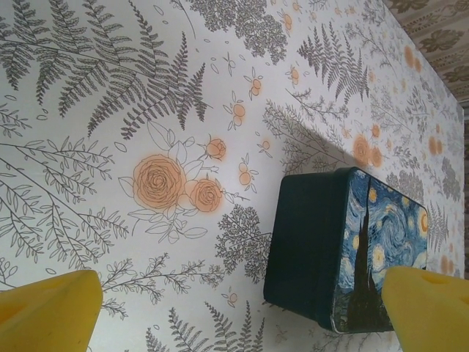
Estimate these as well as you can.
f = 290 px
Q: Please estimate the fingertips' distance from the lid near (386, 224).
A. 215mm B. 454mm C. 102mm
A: A
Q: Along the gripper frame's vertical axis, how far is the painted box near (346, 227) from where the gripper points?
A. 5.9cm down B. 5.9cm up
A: A
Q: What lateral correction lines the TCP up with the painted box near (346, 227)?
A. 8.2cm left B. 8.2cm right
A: B
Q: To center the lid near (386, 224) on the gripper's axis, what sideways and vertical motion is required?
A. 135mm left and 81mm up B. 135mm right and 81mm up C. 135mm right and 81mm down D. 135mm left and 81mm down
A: C
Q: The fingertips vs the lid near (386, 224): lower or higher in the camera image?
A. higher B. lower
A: B
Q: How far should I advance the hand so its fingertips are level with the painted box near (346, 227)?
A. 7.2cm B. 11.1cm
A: B
